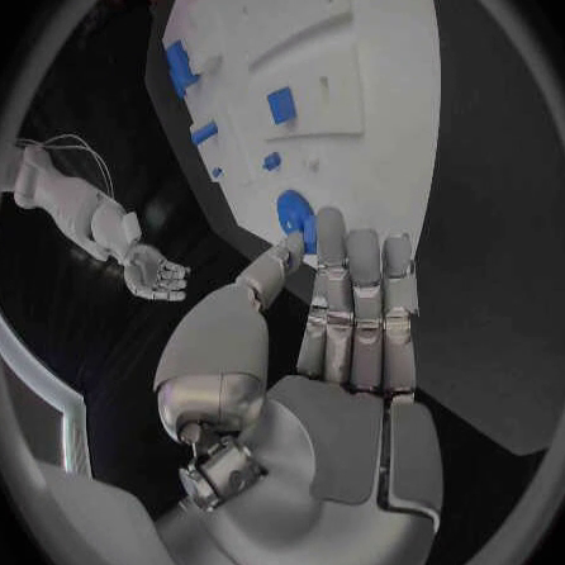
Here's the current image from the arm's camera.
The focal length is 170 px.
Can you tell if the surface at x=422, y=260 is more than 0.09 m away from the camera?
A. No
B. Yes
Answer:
B
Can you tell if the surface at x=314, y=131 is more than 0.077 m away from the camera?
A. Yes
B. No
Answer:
A
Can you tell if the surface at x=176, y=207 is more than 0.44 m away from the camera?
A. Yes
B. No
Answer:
A
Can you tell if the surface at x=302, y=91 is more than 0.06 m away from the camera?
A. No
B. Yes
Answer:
B
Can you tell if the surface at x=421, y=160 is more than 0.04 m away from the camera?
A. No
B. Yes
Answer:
B
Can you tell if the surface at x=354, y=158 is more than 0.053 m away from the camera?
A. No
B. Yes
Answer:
B
